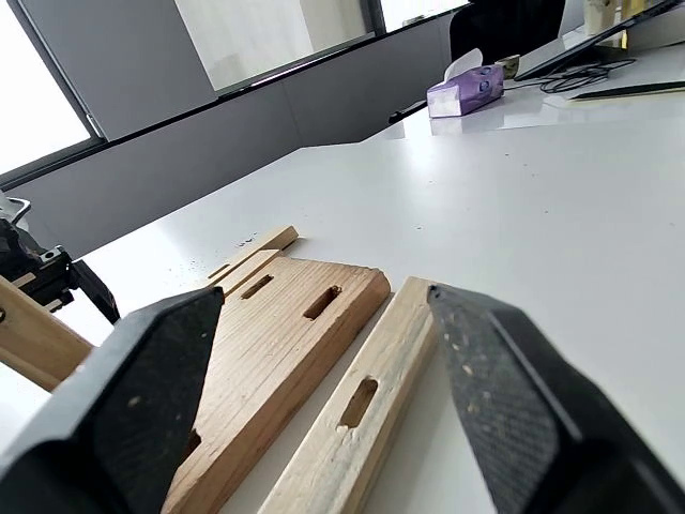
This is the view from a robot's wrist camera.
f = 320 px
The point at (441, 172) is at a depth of 17.3 in.
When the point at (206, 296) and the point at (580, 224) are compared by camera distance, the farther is the point at (580, 224).
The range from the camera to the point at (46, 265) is 9.4 in.
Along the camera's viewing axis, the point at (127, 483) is 2.4 in out.
